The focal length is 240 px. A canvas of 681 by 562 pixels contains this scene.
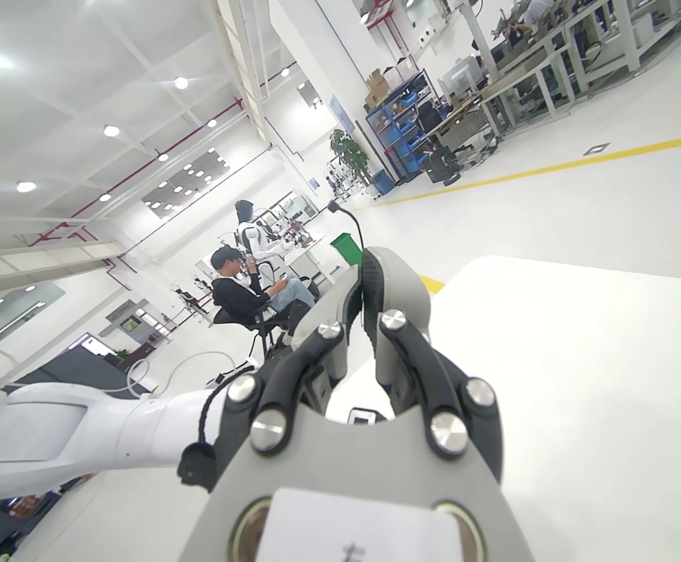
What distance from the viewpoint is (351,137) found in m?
5.166

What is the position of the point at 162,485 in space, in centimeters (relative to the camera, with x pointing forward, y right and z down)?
(189.9, -159.9, 178.5)

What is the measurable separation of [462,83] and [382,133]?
62.67 inches

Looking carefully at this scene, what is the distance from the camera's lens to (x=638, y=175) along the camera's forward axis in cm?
139.9

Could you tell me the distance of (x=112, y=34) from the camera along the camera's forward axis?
11.085ft

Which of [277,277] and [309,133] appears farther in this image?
[309,133]

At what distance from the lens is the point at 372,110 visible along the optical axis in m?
4.371

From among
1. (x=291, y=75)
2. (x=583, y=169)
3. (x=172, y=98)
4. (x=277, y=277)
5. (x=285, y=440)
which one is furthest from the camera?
(x=291, y=75)

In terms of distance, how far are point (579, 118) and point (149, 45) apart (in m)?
6.190

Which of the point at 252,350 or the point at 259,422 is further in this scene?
the point at 252,350

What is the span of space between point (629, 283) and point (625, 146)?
215.4 cm

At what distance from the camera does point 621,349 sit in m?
0.282

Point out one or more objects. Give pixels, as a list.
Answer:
- zip tie [333,206]

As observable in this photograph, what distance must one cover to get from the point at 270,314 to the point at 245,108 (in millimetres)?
6781

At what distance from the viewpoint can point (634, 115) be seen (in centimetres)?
185.8

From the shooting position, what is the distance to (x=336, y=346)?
0.264 feet

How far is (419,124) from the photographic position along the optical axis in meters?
3.950

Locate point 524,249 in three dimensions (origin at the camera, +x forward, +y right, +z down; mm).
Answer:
(1510, 1047, -87)
